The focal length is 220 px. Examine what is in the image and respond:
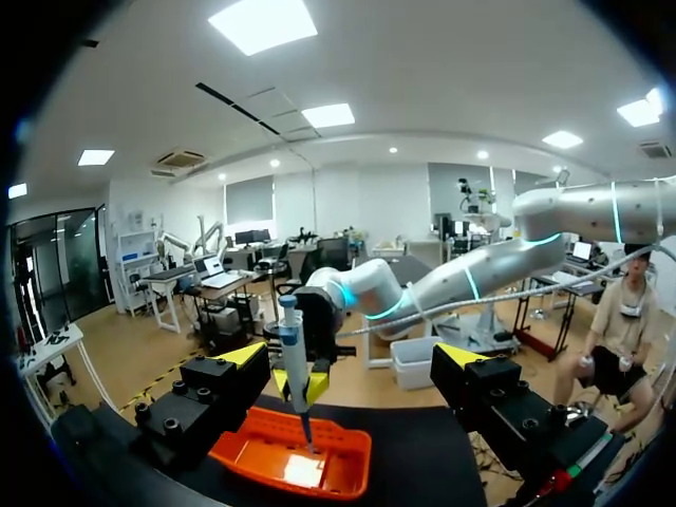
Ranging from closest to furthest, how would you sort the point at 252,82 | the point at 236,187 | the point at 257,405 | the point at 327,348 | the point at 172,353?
the point at 327,348, the point at 257,405, the point at 252,82, the point at 172,353, the point at 236,187

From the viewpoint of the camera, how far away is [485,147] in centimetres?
303.0

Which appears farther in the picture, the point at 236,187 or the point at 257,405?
the point at 236,187

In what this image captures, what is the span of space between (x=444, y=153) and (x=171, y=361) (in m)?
5.38

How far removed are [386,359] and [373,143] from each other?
3.31 meters

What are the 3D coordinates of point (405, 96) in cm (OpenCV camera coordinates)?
(63.0, -188.6, 195.0)

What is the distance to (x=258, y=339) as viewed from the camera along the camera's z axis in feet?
7.39

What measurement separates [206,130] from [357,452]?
3.40 metres

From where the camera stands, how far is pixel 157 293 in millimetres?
2952

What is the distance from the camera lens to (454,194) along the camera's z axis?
4672 mm

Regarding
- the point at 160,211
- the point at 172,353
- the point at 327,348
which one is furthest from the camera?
the point at 160,211

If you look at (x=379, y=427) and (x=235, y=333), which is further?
(x=235, y=333)

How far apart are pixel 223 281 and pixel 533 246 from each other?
6.981 feet

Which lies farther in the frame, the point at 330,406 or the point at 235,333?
the point at 235,333

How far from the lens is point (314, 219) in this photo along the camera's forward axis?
5.13 m

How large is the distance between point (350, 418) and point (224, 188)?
659.9 cm

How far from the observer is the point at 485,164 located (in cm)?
417.7

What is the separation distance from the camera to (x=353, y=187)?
15.948 ft

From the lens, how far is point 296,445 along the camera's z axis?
0.36 m

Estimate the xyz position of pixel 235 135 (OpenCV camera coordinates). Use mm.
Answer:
(-1665, -1877, 2573)

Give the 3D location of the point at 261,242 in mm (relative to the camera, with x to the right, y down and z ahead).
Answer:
(-2208, -547, 5343)

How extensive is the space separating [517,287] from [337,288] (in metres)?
4.16

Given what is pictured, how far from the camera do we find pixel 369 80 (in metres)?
1.66
